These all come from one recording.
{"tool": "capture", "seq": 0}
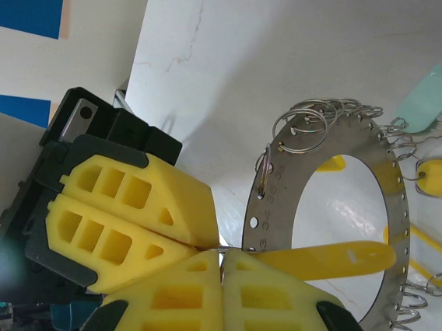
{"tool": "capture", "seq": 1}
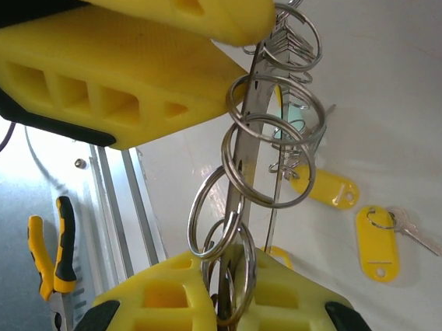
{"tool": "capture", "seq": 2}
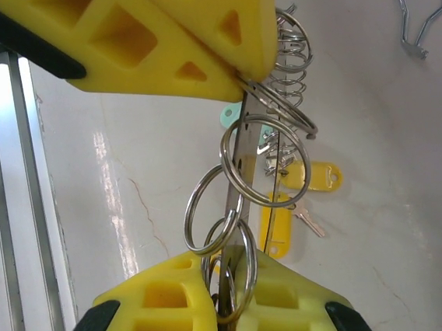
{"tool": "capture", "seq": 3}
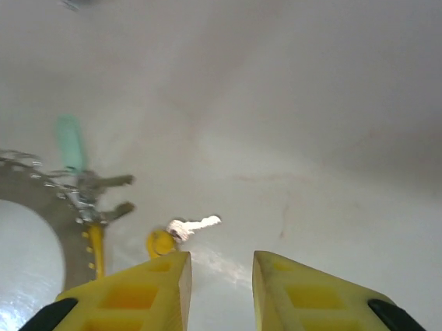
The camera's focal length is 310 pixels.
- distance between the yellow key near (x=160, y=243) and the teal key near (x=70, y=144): 107 millimetres
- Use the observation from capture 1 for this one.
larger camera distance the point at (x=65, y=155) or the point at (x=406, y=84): the point at (x=65, y=155)
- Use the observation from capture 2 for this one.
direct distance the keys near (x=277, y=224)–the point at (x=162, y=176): 96 millimetres
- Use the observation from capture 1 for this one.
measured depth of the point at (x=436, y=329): 183 millimetres
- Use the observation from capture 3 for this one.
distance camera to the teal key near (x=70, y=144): 238 millimetres
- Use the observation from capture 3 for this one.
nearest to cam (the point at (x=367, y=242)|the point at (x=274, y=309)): the point at (x=274, y=309)
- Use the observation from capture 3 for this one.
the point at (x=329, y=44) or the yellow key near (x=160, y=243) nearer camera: the point at (x=329, y=44)
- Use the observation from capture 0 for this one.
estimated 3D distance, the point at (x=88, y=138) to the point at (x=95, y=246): 46 millimetres
